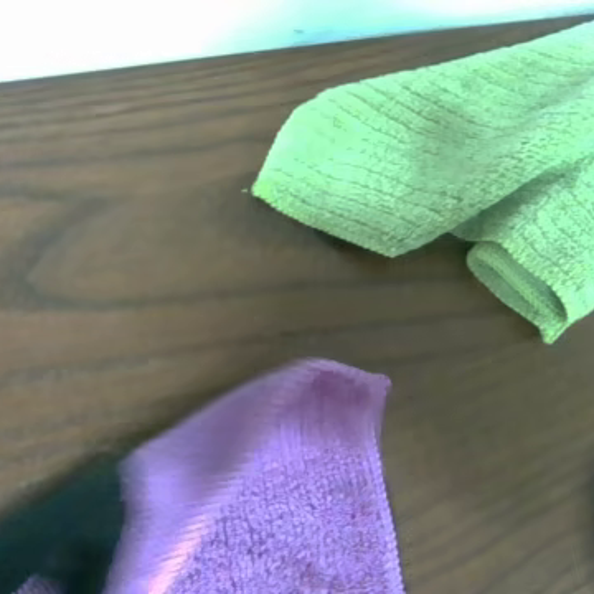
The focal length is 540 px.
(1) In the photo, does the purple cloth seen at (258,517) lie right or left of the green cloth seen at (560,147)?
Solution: left
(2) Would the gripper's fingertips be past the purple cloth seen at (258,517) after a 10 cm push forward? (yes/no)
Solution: yes
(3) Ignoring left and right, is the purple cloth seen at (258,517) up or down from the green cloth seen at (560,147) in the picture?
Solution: down
